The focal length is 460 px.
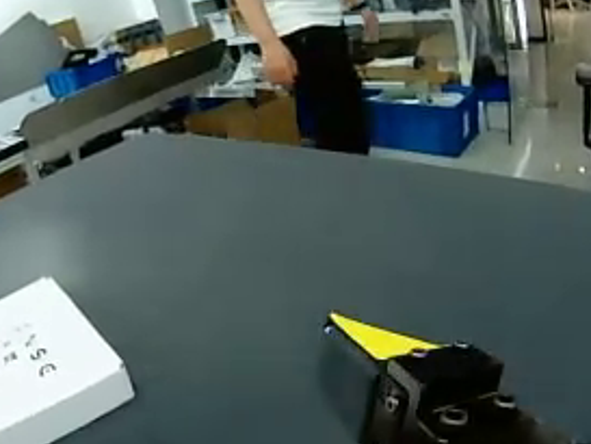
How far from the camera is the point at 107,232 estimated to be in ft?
2.040

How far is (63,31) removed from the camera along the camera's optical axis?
10.110ft

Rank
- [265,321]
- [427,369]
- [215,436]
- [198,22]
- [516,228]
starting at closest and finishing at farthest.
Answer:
1. [427,369]
2. [215,436]
3. [265,321]
4. [516,228]
5. [198,22]

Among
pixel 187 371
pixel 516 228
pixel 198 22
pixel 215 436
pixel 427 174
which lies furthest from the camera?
pixel 198 22

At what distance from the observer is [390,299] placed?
41.5 cm

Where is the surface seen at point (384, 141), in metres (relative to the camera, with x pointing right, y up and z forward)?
(0.531, 0.446, 2.613)

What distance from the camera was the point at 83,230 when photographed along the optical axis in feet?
2.100

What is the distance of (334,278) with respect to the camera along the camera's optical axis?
45.8 centimetres

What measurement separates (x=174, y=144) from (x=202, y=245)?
0.463 meters

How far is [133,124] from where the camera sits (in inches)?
117.34

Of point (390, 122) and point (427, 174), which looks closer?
point (427, 174)

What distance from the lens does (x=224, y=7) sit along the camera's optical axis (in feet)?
12.069

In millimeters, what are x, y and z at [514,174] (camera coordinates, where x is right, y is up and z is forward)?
(1101, 193, 2069)

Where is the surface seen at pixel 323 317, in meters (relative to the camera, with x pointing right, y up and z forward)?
(0.028, -0.086, 0.412)

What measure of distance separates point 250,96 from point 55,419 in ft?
9.328

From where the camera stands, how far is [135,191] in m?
0.741

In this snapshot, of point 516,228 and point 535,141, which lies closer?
point 516,228

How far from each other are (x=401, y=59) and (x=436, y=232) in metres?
2.639

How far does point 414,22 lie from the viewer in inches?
116.07

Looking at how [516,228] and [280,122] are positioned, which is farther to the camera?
[280,122]

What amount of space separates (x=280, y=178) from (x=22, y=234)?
1.424 feet

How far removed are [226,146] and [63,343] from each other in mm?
583

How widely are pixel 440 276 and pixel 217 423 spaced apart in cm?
24.4
